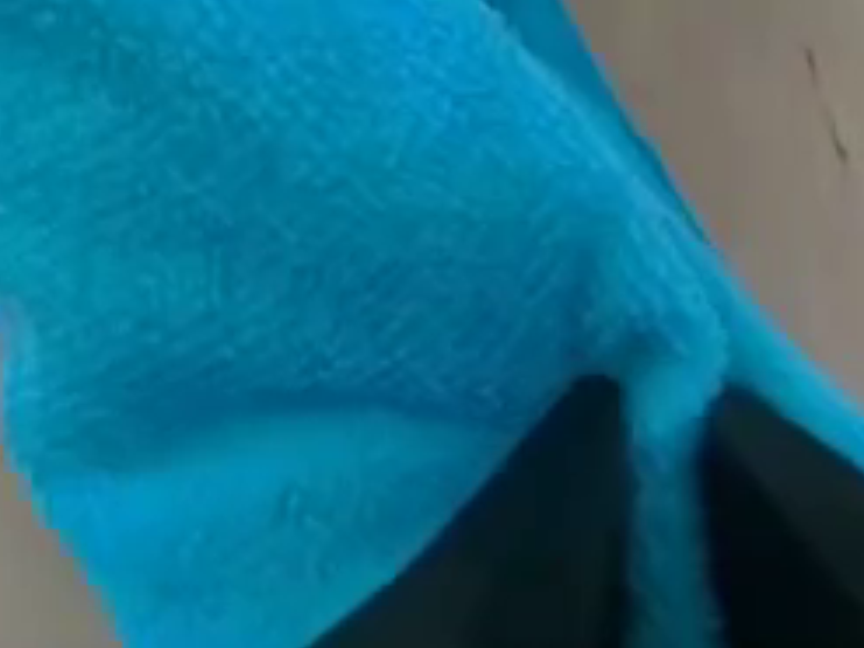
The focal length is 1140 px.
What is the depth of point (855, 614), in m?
0.07
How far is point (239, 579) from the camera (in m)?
0.11
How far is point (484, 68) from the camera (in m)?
0.11
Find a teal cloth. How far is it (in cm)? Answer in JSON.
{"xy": [295, 197], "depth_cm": 11.0}
